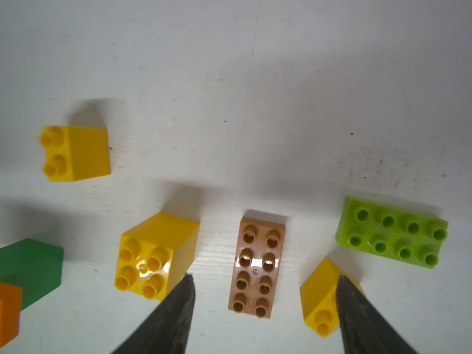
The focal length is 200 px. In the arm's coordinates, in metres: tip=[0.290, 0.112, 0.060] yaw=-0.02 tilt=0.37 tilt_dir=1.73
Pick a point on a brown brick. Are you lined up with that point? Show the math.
Brown brick: pixel (257, 264)
Spot straight below the gripper: (267, 244)
Error right in the image ≈ -0.007 m
Error up in the image ≈ -0.016 m
Image right, in the arm's axes = (cos(yaw), sin(yaw)) = (cos(-0.02), sin(-0.02)) = (1.000, -0.020)
Image up, in the arm's axes = (-sin(yaw), cos(yaw)) = (0.020, 1.000)
Move = error right × image right + error up × image up = -0.007 × (1.000, -0.020) + (-0.016) × (0.020, 1.000) = (-0.007, -0.016) m
New position = tip + move = (0.290, 0.112) + (-0.007, -0.016) = (0.283, 0.096) m
Distance to move = √((-0.007)² + (-0.016)²) = 0.017 m
Lined up (within 0.02 m)? 0.017 < 0.02, so yes
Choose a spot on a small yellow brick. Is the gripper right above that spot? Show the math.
Small yellow brick: pixel (319, 295)
Spot straight below the gripper: (267, 244)
Error right in the image ≈ 0.035 m
Error up in the image ≈ -0.026 m
Image right, in the arm's axes = (cos(yaw), sin(yaw)) = (cos(-0.02), sin(-0.02)) = (1.000, -0.020)
Image up, in the arm's axes = (-sin(yaw), cos(yaw)) = (0.020, 1.000)
Move = error right × image right + error up × image up = 0.035 × (1.000, -0.020) + (-0.026) × (0.020, 1.000) = (0.034, -0.027) m
New position = tip + move = (0.290, 0.112) + (0.034, -0.027) = (0.324, 0.085) m
Distance to move = √(0.034² + (-0.027)²) = 0.043 m
Lined up (within 0.02 m)? 0.043 ≥ 0.02, so no
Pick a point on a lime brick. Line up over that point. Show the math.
Lime brick: pixel (393, 231)
Spot straight below the gripper: (267, 244)
Error right in the image ≈ 0.084 m
Error up in the image ≈ 0.010 m
Image right, in the arm's axes = (cos(yaw), sin(yaw)) = (cos(-0.02), sin(-0.02)) = (1.000, -0.020)
Image up, in the arm's axes = (-sin(yaw), cos(yaw)) = (0.020, 1.000)
Move = error right × image right + error up × image up = 0.084 × (1.000, -0.020) + 0.010 × (0.020, 1.000) = (0.084, 0.008) m
New position = tip + move = (0.290, 0.112) + (0.084, 0.008) = (0.374, 0.120) m
Distance to move = √(0.084² + 0.008²) = 0.084 m
Lined up before the move (within 0.02 m)? 0.084 ≥ 0.02, so no
